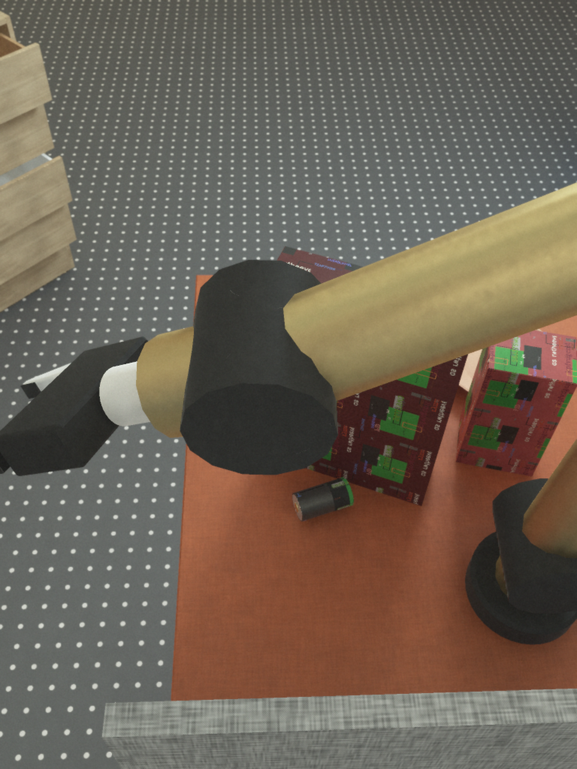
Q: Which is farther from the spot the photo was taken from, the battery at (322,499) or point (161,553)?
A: point (161,553)
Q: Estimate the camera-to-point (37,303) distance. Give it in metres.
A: 2.271
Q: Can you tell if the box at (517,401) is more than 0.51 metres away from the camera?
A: Yes.
